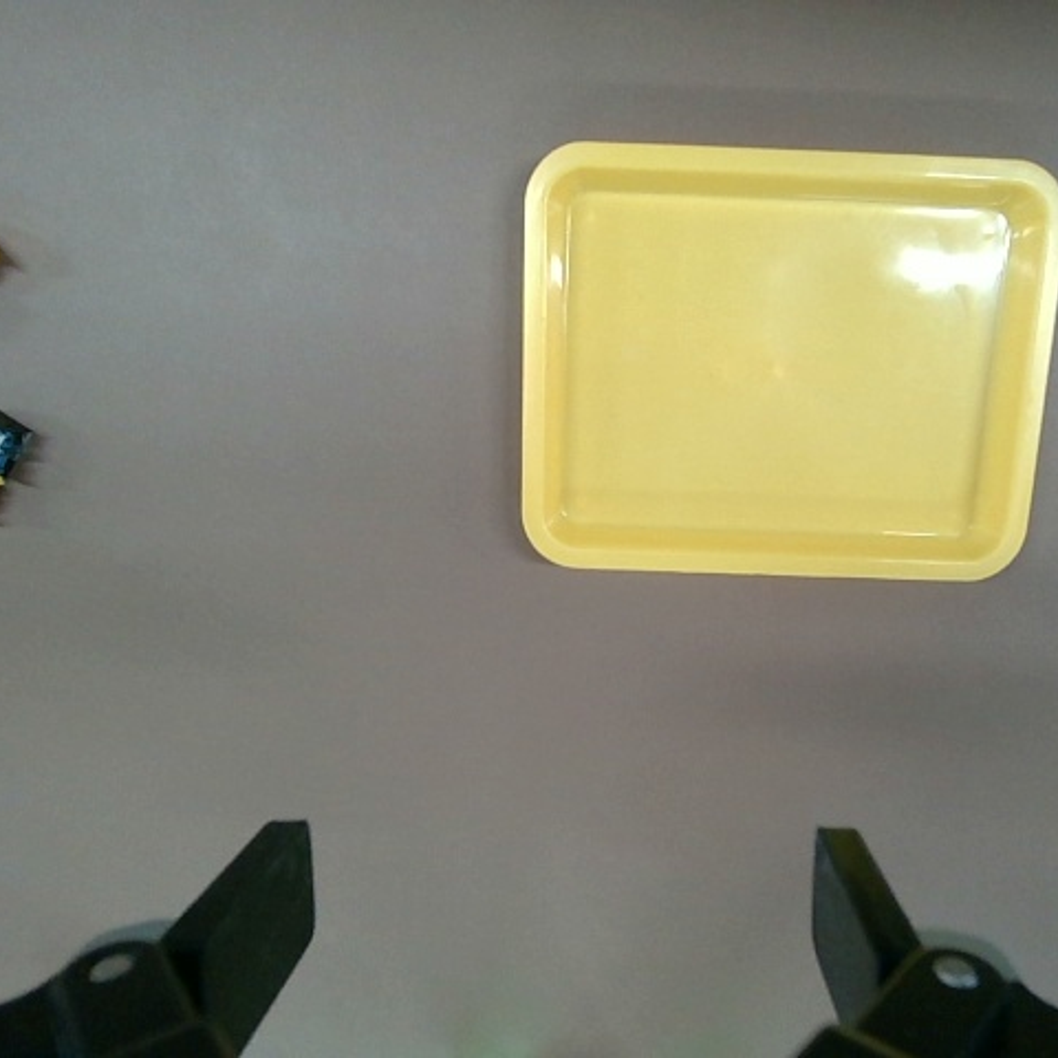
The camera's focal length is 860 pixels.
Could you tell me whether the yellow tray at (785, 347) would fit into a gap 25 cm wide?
No

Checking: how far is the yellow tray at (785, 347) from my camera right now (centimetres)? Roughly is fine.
It's roughly 57 cm from the lens.

